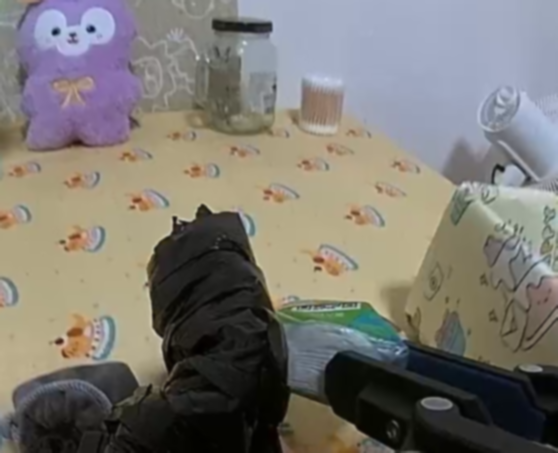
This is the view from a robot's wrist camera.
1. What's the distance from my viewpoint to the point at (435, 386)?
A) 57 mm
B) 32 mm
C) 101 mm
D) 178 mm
C
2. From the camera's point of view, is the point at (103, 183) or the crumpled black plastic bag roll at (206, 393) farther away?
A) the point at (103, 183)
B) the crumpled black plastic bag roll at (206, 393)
A
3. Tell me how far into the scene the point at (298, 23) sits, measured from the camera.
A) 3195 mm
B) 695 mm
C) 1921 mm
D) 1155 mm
B
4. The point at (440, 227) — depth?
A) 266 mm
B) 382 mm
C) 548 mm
A
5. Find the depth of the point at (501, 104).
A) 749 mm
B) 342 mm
A
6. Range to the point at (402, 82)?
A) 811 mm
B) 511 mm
A
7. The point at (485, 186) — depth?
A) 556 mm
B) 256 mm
B
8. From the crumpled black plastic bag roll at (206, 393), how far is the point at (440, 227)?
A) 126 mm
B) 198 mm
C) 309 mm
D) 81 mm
B
